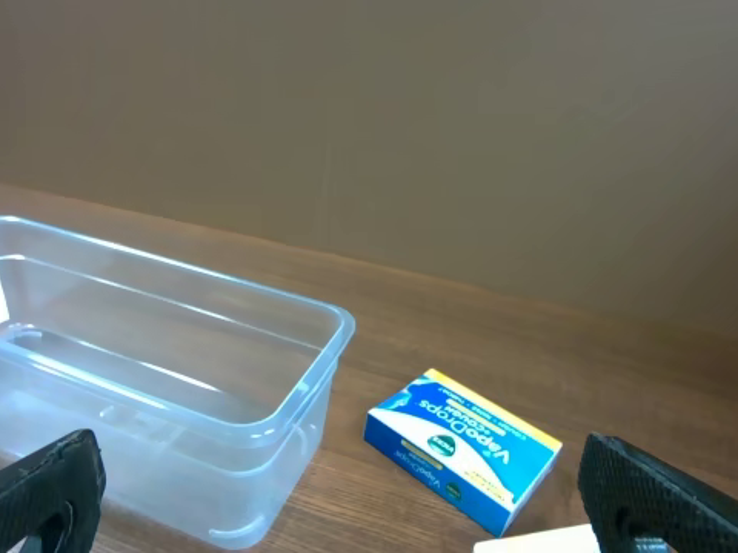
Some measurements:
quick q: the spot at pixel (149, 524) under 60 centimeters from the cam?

Yes.

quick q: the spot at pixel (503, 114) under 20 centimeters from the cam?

No.

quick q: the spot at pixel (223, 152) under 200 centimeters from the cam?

Yes.

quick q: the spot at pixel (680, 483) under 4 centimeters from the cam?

No.

